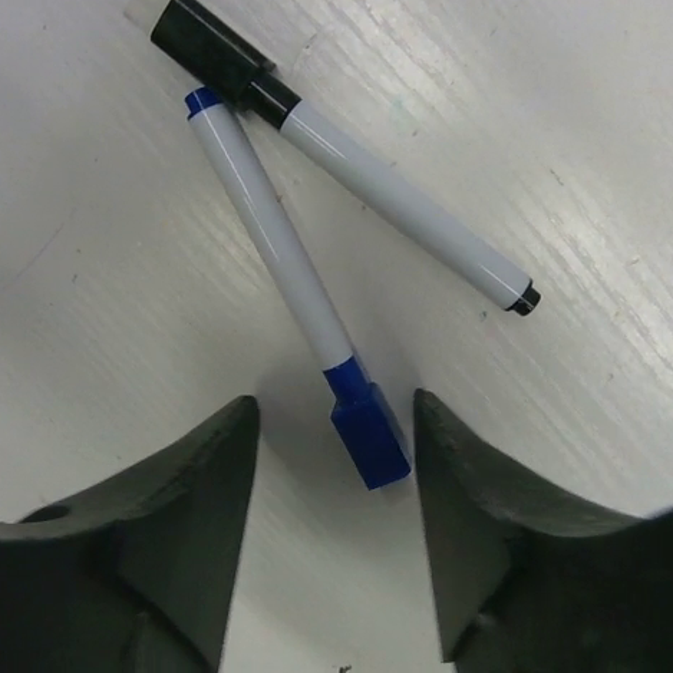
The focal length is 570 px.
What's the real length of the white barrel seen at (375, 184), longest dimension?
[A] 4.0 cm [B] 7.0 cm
[B] 7.0 cm
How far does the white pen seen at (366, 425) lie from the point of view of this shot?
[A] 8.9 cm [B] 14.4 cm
[B] 14.4 cm
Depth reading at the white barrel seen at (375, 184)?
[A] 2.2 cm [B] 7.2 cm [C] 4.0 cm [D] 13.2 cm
[D] 13.2 cm
